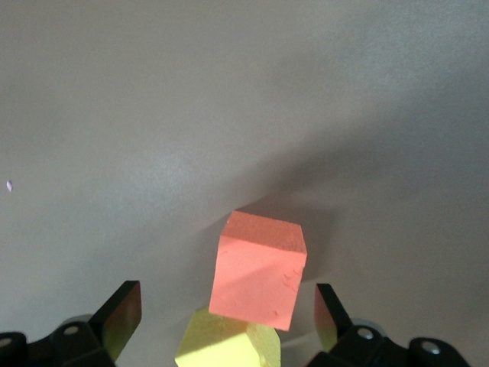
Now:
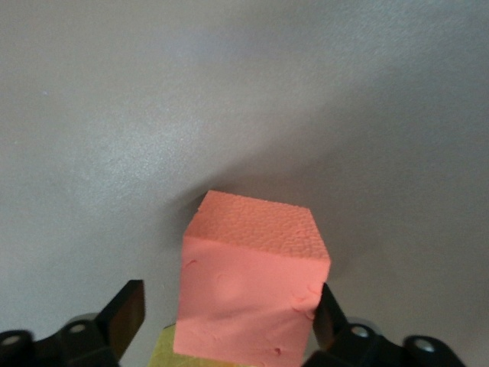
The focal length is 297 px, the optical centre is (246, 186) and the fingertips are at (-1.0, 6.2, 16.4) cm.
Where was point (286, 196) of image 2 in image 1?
[285, 216]
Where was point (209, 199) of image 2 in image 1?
[234, 216]
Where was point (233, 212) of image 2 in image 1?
[249, 224]
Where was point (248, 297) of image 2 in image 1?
[256, 275]
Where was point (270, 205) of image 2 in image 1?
[273, 221]
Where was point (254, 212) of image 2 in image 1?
[262, 225]
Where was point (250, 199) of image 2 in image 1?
[261, 217]
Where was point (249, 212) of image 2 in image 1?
[259, 225]
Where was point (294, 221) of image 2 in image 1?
[288, 231]
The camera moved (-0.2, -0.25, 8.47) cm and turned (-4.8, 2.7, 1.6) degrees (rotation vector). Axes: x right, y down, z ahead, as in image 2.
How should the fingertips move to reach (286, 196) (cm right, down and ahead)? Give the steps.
In image 1: (285, 216)
Lens distortion: small
Corrected for the turn = (285, 216) rotated by (4.8, -2.7, -1.6) degrees = (271, 190)
Shift in x = 271 - 286 = -15 px
Pixels from centre = 271 - 246 = 25 px
Depth = (focal length * move right - pixels from centre * move ahead) / shift = (297 * (-0.2) - 25 * 8.47) / (-15) = (-59.4 - 211.75) / (-15) = -271.15 / (-15) = 18.1 cm
Right of the camera = (x - centre x) * depth / focal length = (286 - 246) * 18.1 / 297 = 2.4 cm
Down from the camera = (y - centre y) * depth / focal length = (196 - 186) * 18.1 / 297 = 0.6 cm
Offset = (right, down, depth) - fingertips = (2.4, 0.6, 18.1) - (-1.0, 6.2, 16.4) = (3.4, -5.6, 1.7) cm
Is that point where the fingertips would close? no
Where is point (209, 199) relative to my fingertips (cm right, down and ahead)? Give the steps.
In image 1: (234, 216)
Lens distortion: small, but the shift is too small to rely on once the turn is undone
Depth ≈ 15.9 cm
Right of the camera = (x - centre x) * depth / focal length = (209 - 246) * 15.9 / 297 = -2.0 cm
Down from the camera = (y - centre y) * depth / focal length = (199 - 186) * 15.9 / 297 = 0.7 cm
Offset = (right, down, depth) - fingertips = (-2.0, 0.7, 15.9) - (-1.0, 6.2, 16.4) = (-1.0, -5.5, -0.5) cm
Is that point where the fingertips would close? no
